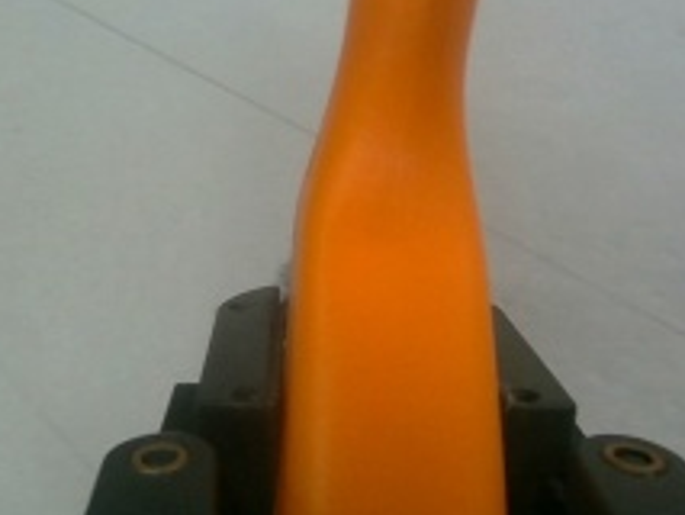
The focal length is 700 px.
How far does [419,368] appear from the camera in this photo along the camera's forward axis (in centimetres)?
7.7

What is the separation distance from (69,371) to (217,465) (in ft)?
0.340

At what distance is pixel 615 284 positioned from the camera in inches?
5.36

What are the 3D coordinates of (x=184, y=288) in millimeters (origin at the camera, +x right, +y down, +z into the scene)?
(-37, 7, 162)

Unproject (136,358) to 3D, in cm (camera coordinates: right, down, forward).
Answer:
(-4.7, 2.3, 15.7)

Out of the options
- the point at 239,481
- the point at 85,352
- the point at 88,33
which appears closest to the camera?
the point at 239,481

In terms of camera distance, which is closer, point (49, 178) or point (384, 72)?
point (384, 72)

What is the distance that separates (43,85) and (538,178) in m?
0.148

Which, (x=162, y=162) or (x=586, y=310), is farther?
(x=162, y=162)

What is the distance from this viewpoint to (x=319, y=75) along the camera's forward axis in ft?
0.592

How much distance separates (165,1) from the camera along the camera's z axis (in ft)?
0.689

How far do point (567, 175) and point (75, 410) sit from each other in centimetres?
11.9

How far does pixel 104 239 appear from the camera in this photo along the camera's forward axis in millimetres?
175

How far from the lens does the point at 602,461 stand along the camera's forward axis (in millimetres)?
72

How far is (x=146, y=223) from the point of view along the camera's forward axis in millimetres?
174

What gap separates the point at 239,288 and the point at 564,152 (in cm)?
7.6

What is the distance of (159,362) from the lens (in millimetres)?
154

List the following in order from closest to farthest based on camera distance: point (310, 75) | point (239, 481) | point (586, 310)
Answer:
point (239, 481) < point (586, 310) < point (310, 75)

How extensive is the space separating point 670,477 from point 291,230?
10.5 centimetres

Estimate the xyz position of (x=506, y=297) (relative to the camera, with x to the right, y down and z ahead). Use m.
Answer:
(0.032, 0.008, 0.141)

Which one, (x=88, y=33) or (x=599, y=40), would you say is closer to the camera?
(x=599, y=40)

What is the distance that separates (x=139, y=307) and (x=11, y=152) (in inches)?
2.93

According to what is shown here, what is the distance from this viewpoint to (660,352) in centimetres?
12.8
